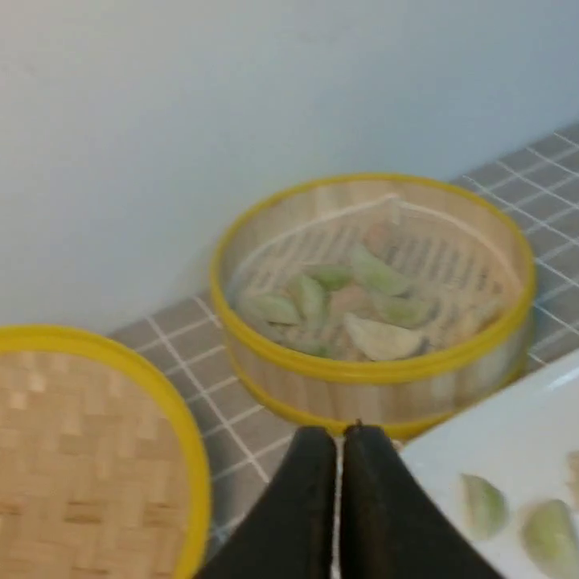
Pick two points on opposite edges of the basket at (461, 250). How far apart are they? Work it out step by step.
True size ≈ 24.0 cm
Opposite edges: (211, 292), (530, 317)
Size in pixels = √((530 - 211)² + (317 - 292)²) = 320 px
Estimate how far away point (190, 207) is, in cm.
63.3
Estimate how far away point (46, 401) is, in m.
0.509
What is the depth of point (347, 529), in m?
0.101
